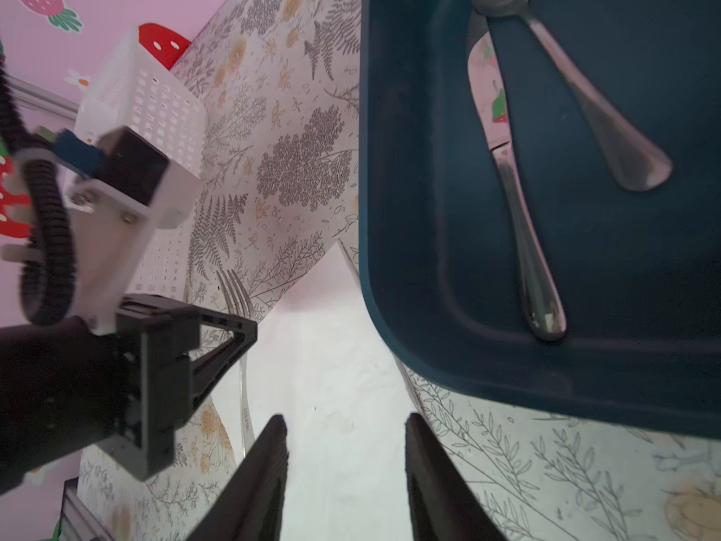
[request] What is the camera-frame offset (left/right, up/down, forward/back) of the spoon at pixel x=581, y=94 relative to the dark blue tray at pixel x=411, y=225? [cm]
[reply] 7.9 centimetres right; 5.9 centimetres up; 2.2 centimetres back
[request] Is the spoon at pixel x=581, y=94 located up or down from the knife at pixel x=512, y=201, as seen in the picture?
[reply] up
[request] Is it true that advancing the gripper 17 centimetres would make its fingertips overshoot the knife at pixel x=512, y=201?
[reply] yes
[request] For avoiding the knife at pixel x=512, y=201, which lateral direction is correct for the gripper?
[reply] left
